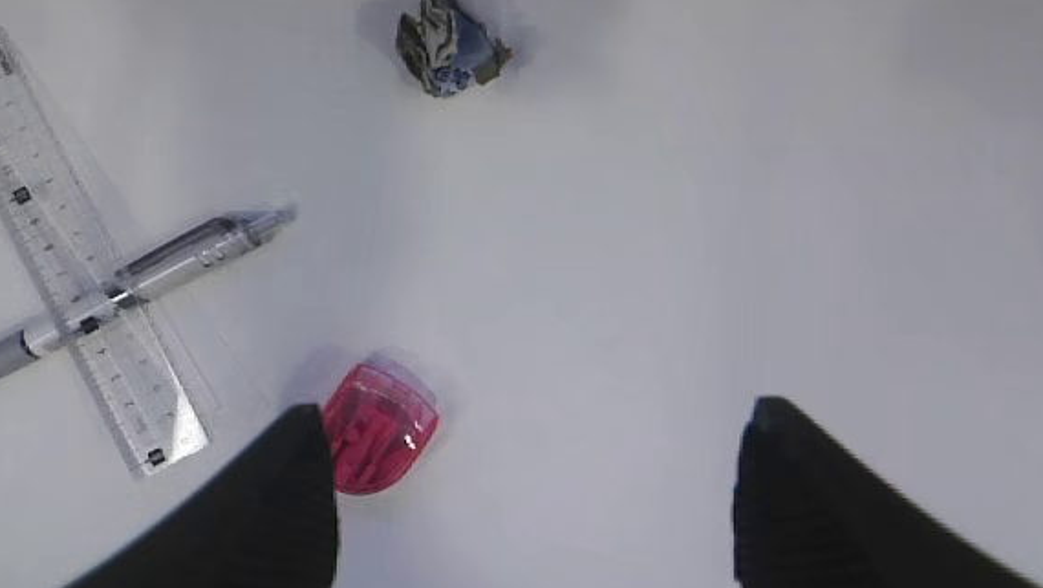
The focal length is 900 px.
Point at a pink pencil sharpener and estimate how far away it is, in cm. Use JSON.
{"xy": [381, 431], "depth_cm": 31.1}
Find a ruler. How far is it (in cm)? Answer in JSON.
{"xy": [70, 253], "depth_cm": 31.2}
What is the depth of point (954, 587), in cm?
7.5
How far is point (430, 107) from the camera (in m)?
0.319
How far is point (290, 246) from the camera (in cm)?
31.9
